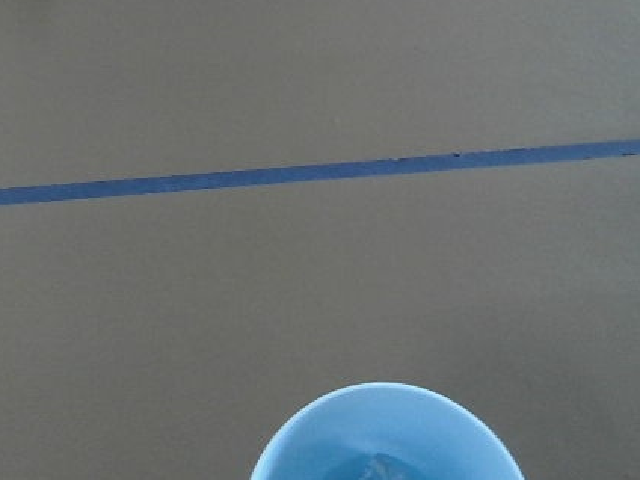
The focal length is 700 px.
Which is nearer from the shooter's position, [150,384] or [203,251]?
[150,384]

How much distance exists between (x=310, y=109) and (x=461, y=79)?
85mm

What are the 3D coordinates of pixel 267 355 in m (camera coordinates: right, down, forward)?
(-0.022, 0.049, 0.300)

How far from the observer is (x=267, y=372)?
0.297 metres

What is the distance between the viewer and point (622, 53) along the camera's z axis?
1.270 feet

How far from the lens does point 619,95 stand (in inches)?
14.64

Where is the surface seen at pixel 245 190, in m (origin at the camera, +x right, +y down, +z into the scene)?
(-0.036, -0.024, 0.341)

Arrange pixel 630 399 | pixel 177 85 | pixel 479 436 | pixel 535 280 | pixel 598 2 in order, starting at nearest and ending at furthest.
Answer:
pixel 479 436, pixel 630 399, pixel 535 280, pixel 177 85, pixel 598 2

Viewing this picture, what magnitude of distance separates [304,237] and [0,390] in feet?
0.462

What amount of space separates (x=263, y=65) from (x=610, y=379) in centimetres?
23.4

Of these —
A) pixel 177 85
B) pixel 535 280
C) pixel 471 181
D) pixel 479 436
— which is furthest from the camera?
pixel 177 85

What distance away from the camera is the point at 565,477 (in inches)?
10.83

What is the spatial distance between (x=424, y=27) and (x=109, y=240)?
210mm

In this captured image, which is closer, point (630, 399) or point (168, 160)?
point (630, 399)

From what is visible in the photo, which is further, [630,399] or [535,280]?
[535,280]

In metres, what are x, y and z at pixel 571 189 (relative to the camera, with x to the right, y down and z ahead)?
(0.125, -0.025, 0.342)

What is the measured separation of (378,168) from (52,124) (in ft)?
0.545

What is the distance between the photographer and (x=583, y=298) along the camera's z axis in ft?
1.027

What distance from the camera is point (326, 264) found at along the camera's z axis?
0.321 m

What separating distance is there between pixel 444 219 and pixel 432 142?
0.152ft

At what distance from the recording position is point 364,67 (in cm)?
38.1

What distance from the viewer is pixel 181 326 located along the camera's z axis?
1.007 ft

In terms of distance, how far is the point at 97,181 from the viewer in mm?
343
